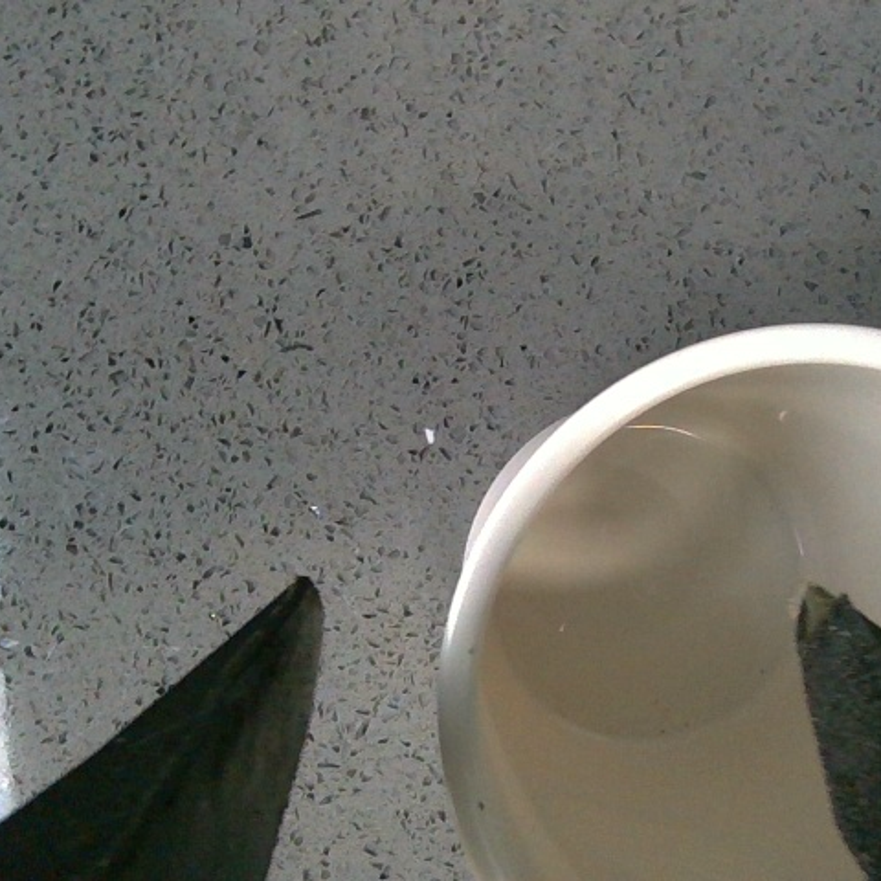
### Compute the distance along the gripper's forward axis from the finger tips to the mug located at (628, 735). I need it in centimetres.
~3.6 centimetres

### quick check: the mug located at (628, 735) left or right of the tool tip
right

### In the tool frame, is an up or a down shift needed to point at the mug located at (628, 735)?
down

